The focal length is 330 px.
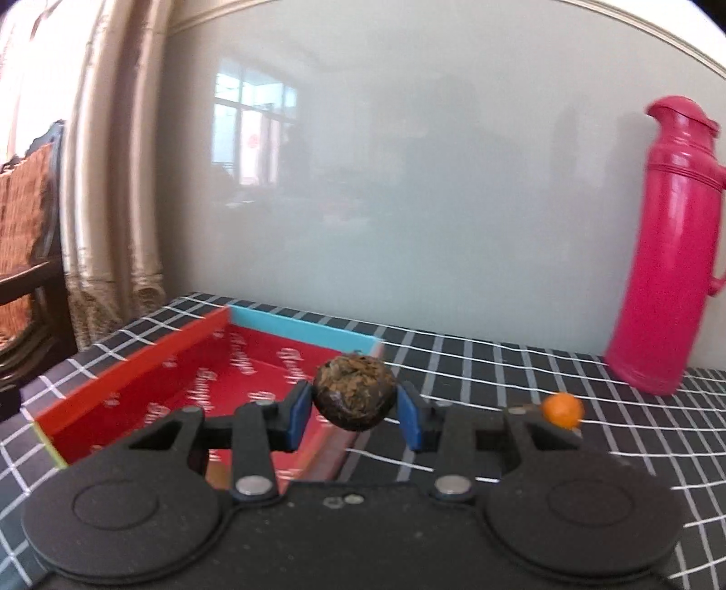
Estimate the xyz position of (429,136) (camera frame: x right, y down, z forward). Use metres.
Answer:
(0.098, -0.227, 0.398)

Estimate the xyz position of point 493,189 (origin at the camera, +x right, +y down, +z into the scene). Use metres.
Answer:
(0.181, -0.155, 0.396)

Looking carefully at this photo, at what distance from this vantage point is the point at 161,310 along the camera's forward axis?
0.444 meters

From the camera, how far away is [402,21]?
346 mm

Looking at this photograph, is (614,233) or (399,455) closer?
(399,455)

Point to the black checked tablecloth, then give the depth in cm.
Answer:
(477, 363), 36.9 cm

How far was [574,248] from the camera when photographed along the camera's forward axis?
383mm

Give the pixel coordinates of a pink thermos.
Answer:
(667, 254)

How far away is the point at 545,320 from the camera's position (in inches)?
16.67

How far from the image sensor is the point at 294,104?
433 millimetres

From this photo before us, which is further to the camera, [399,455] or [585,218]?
[585,218]

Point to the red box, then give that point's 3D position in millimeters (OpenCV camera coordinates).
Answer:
[136,386], at (-175, 62, 224)

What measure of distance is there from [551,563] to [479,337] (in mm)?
454

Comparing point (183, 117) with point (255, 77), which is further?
point (183, 117)

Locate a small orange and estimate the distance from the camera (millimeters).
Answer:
[563, 410], 237 millimeters

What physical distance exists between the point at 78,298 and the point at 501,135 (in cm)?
74.0

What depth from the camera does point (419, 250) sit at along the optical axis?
45.0cm

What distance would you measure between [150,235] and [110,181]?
13.0cm

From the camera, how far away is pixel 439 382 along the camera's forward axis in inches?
13.17

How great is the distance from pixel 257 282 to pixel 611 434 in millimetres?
534

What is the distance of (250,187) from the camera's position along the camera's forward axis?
1.623 ft
